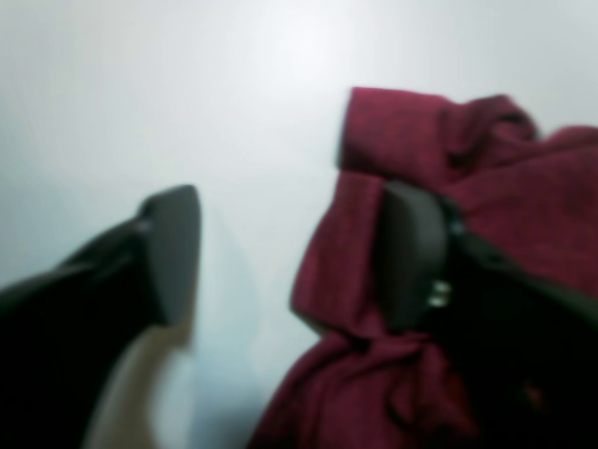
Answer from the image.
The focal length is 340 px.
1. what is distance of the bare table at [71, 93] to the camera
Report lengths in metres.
0.117 m
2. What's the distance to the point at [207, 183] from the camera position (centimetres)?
11.8 cm
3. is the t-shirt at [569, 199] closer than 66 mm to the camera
no
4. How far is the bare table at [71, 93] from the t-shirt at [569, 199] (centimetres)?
16.5 cm
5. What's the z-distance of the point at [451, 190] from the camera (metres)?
0.103 m
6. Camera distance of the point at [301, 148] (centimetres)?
11.8 cm
